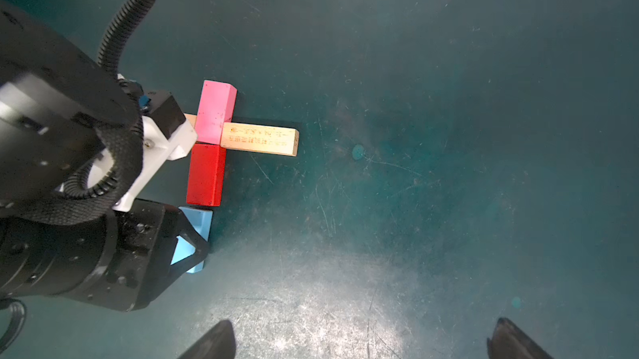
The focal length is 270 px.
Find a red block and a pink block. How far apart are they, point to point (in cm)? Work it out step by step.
Red block: pixel (208, 154), depth ≈ 28.0 cm
Pink block: pixel (219, 94), depth ≈ 28.4 cm
Difference across the image ≈ 6.0 cm
Depth difference = 28.4 − 28.0 = 0.4 cm
Distance = √(difference across the image² + depth difference²) = √(6.0² + 0.4²) = 6.0 cm
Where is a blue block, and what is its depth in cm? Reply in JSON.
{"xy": [200, 217], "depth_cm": 27.6}
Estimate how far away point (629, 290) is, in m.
0.27
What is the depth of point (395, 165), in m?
0.29
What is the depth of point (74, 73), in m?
0.12
